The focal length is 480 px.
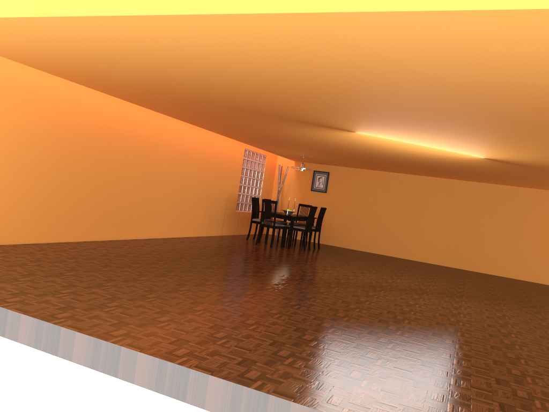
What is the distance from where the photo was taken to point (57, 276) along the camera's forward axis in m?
3.77

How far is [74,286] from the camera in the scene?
3547 mm

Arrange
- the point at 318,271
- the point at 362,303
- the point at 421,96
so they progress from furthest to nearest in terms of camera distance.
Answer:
the point at 318,271 → the point at 362,303 → the point at 421,96

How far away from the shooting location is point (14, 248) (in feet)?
15.4

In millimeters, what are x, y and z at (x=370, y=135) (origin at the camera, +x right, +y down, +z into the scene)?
(1093, -795, 5399)

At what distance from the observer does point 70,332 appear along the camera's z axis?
259 cm

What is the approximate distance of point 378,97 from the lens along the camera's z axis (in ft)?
11.5

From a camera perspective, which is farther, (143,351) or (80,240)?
(80,240)

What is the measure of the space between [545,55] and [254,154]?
772 cm

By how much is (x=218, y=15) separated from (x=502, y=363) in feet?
9.19

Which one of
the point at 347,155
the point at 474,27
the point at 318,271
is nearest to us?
the point at 474,27

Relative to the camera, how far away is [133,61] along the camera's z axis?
352cm

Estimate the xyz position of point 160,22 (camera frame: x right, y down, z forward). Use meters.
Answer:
(-0.61, -0.99, 2.56)

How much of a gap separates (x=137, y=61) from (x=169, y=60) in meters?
0.33

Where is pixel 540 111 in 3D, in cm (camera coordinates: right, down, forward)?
(181, -64, 323)

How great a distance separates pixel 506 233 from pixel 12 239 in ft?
26.8

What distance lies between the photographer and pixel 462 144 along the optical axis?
5.06 meters

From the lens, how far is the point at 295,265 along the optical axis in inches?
252

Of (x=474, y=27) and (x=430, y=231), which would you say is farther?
(x=430, y=231)

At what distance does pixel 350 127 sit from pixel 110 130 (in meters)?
2.98

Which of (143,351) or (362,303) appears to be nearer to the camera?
(143,351)

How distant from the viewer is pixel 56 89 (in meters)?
5.10

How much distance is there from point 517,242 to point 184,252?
6.36 meters
